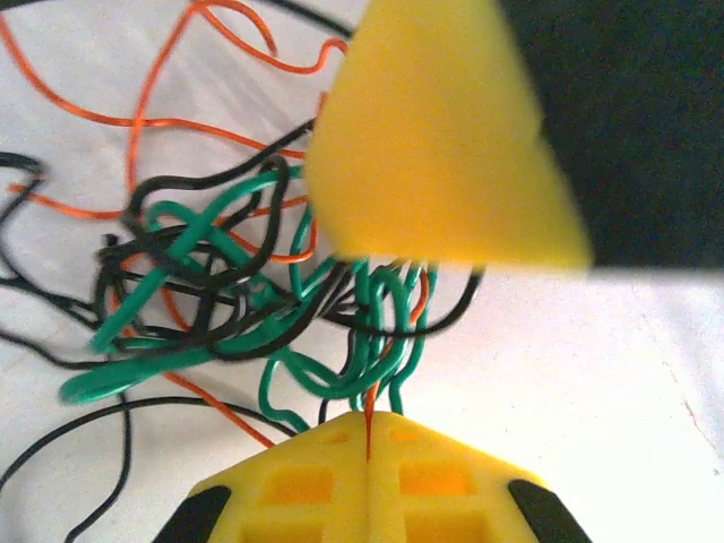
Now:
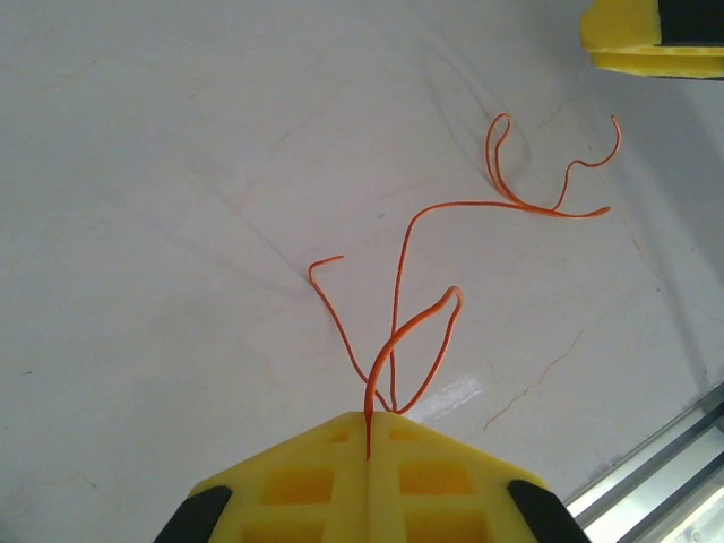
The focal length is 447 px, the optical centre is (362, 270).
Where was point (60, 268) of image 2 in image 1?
out of view
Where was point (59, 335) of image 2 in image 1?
out of view
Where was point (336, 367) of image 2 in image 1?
out of view
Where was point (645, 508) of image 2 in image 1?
out of view
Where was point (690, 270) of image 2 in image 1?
out of view
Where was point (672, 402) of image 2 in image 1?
out of view
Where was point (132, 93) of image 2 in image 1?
out of view
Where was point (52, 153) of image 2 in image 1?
out of view
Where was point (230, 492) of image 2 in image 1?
on the gripper
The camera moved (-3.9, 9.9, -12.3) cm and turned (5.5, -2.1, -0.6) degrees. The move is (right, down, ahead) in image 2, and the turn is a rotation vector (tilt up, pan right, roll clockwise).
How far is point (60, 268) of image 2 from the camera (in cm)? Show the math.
Same point in image 1: out of view, so can't triangulate
Depth by eye ≈ 18.5 cm
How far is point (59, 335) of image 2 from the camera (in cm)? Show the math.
Same point in image 1: out of view, so can't triangulate
Depth by eye ≈ 18.3 cm
